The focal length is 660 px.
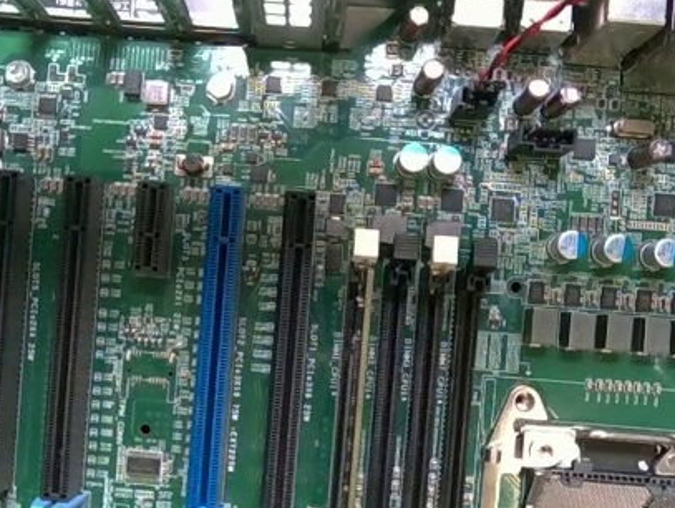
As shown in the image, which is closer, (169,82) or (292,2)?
(292,2)

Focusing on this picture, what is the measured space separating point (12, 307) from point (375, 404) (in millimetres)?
107

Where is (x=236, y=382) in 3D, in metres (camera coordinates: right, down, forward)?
(-0.029, 0.037, 0.184)

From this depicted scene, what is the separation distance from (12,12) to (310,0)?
8.6cm

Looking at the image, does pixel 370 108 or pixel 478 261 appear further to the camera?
pixel 370 108

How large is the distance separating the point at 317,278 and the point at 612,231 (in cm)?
8.6

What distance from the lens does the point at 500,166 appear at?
0.195 meters

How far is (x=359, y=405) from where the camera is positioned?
178 millimetres

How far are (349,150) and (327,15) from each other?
37mm

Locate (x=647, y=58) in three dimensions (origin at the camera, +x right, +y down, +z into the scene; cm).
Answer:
(8.2, -5.1, 18.4)

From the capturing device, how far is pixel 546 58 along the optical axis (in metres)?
0.198

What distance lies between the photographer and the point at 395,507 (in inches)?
7.17

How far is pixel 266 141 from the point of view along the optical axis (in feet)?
0.630

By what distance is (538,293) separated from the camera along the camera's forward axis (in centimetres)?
19.1

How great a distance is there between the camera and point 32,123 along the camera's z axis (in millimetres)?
189

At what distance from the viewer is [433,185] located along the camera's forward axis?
7.60 inches

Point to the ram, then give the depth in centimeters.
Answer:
[347,410], 18.4 centimeters
